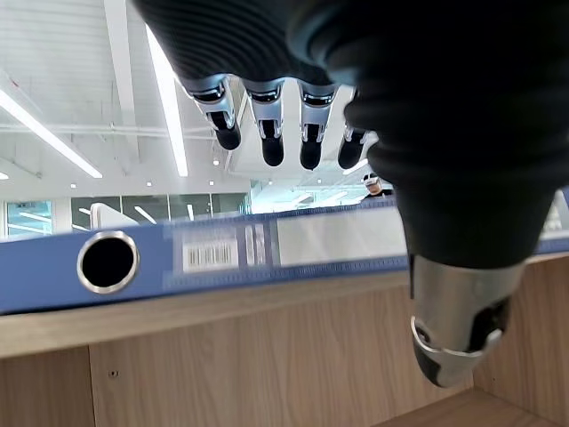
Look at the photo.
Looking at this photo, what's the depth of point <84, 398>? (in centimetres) 32.3 centimetres
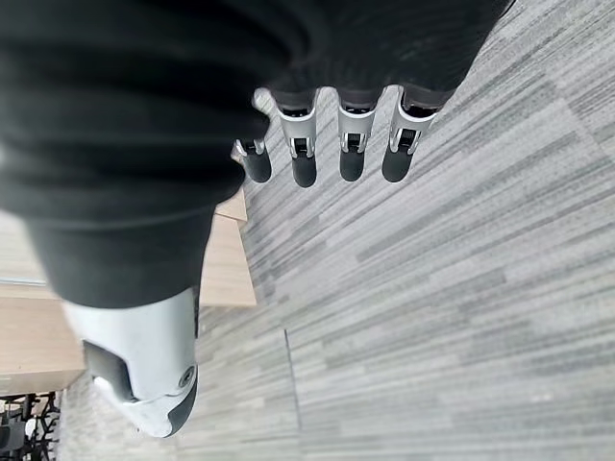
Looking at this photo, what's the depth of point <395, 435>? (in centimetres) 67.2 centimetres
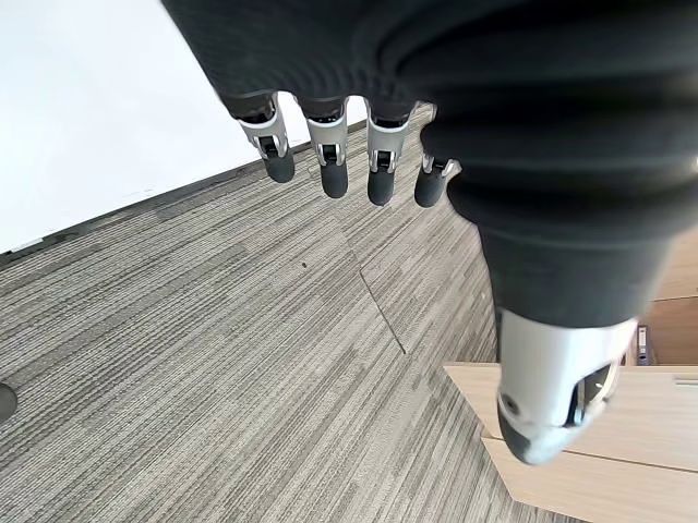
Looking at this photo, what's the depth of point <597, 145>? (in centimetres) 4.8 centimetres
